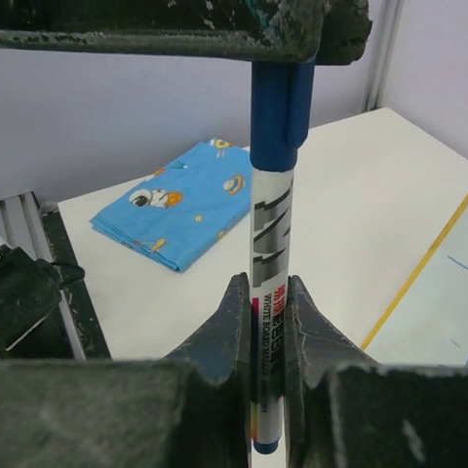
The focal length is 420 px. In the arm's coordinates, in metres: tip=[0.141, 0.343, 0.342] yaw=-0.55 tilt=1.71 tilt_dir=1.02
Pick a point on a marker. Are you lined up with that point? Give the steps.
Marker: pixel (281, 80)
Spot straight below the gripper: below the image
Error right in the image ~ 0.000 m
Error up in the image ~ -0.015 m (as if seen from straight overhead; perspective puts the point's pixel above the landing spot)
Image right, in the arm's axes = (cos(yaw), sin(yaw)) = (cos(-0.55), sin(-0.55)) = (0.853, -0.523)
Image up, in the arm's axes = (-sin(yaw), cos(yaw)) = (0.523, 0.853)
Move = error right * image right + error up * image up = 0.000 * (0.853, -0.523) + (-0.015) * (0.523, 0.853) = (-0.008, -0.013) m
Target = tip + move = (0.141, 0.343) + (-0.008, -0.013) = (0.133, 0.330) m
Distance to move = sqrt((-0.008)**2 + (-0.013)**2) = 0.015 m
Lined up (within 0.02 m)? 0.015 < 0.02, so yes
